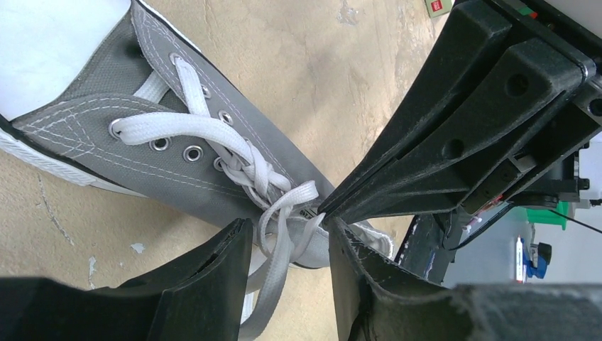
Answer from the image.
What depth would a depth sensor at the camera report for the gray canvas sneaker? approx. 4.6 inches
